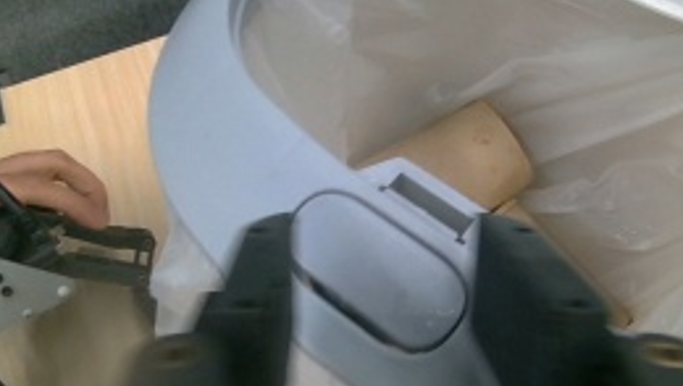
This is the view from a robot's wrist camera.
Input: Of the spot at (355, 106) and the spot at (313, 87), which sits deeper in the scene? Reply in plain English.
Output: The more distant is the spot at (355, 106).
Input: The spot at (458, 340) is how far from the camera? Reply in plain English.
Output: Somewhere near 11.0cm.
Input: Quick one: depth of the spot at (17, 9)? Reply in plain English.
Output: About 139.0cm from the camera.
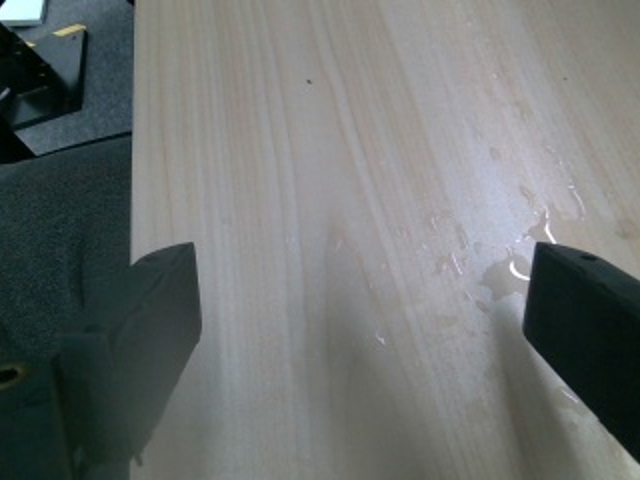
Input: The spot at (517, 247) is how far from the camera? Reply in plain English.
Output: Somewhere near 12.3cm.
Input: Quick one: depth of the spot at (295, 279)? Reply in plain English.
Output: About 13.4cm from the camera.
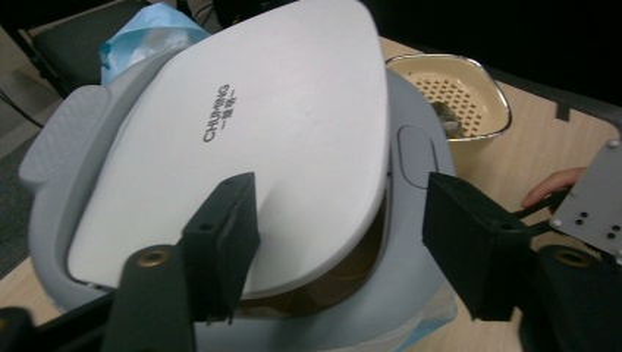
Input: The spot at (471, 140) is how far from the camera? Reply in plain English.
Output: Somewhere near 33.6cm.
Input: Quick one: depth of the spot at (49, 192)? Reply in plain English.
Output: About 15.0cm from the camera.
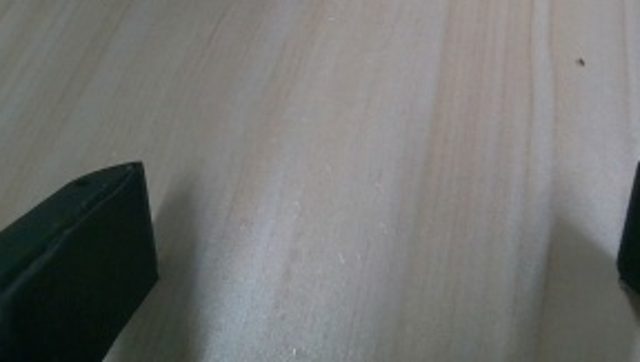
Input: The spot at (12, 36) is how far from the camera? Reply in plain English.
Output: Somewhere near 12.4cm.
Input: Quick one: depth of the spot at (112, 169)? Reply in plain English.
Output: About 7.8cm from the camera.
